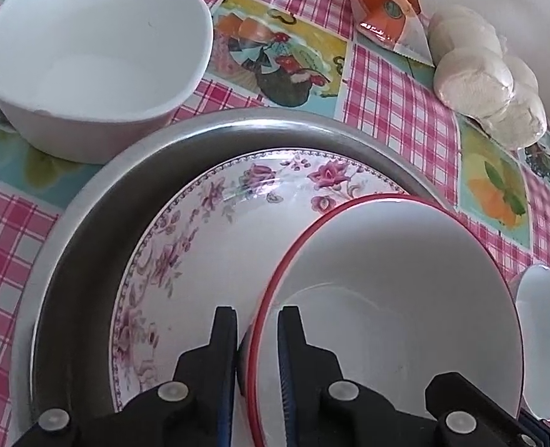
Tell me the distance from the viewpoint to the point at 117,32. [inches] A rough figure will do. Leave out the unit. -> 8
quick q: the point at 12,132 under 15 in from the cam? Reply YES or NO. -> YES
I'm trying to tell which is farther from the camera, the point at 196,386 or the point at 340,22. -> point at 340,22
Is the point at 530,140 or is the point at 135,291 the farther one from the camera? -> point at 530,140
